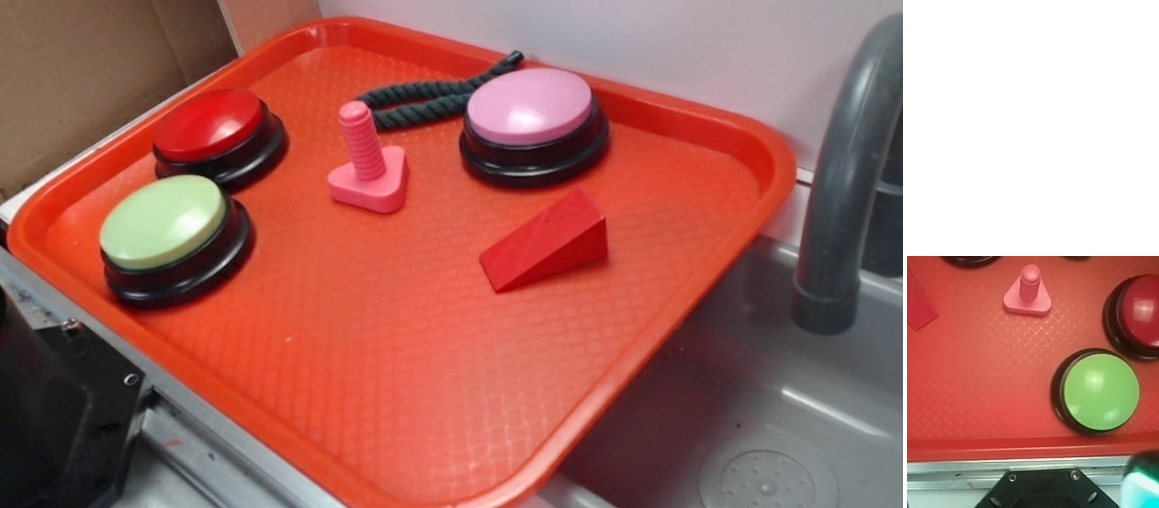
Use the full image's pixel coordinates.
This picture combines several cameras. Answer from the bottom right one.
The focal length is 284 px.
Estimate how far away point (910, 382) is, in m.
0.293
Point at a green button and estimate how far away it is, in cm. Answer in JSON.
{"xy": [1100, 389], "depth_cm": 26.0}
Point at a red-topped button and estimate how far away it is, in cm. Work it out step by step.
Pixel: (1154, 311)
Edges: (1154, 275), (1154, 352)
Apparent size = 352 − 275 = 77 px
Physical size ≈ 7.4 cm
Distance from the camera = focal length × physical size / apparent size = 284 × 7.4 / 77 = 27.3 cm
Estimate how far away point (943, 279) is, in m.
0.296
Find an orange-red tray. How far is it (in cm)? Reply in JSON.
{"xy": [974, 418], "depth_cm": 29.3}
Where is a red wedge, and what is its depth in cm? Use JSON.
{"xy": [908, 296], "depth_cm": 28.6}
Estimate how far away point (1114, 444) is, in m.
0.281
